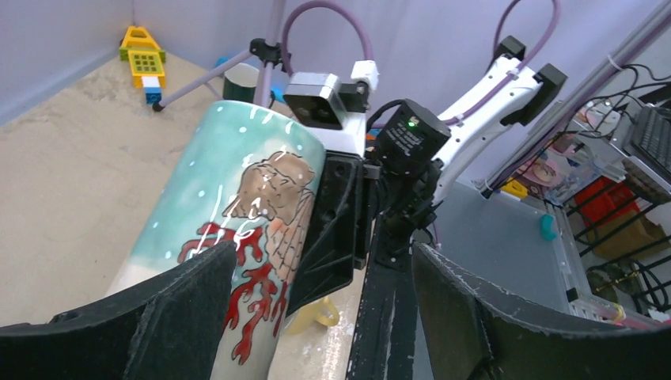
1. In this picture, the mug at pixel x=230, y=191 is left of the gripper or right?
Looks like left.
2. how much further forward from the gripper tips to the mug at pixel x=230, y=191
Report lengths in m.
About 0.027 metres, forward only.
